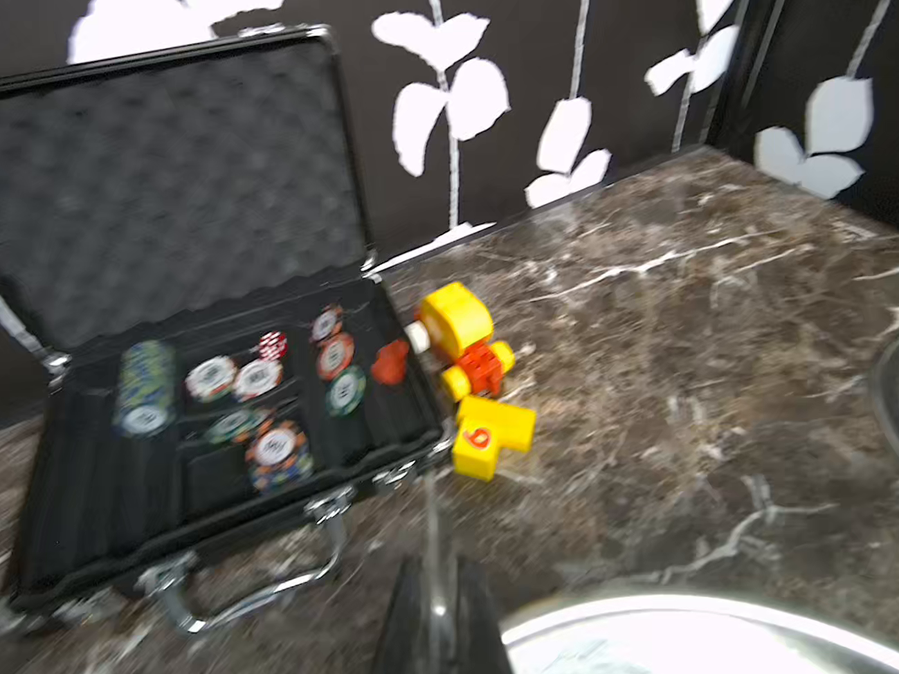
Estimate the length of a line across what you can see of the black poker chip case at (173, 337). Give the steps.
Actual size: about 35.1 cm
Edges: (95, 62), (251, 610)
Size in pixels = sqrt((251 - 95)^2 + (610 - 62)^2) = 570 px
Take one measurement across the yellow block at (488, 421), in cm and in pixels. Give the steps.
Actual size: about 6.0 cm
Edges: (457, 414), (533, 432)
Size in pixels = sqrt((533 - 457)^2 + (432 - 414)^2) = 78 px
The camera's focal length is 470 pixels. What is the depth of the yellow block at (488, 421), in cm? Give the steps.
Distance = focal length * actual size / size in pixels = 470 * 6.0 / 78 = 36.2 cm
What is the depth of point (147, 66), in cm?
32.2
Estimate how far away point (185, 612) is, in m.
0.293
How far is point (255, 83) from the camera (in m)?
0.353
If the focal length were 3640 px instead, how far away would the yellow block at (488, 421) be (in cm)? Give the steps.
Distance = focal length * actual size / size in pixels = 3640 * 6.0 / 78 = 280.0 cm
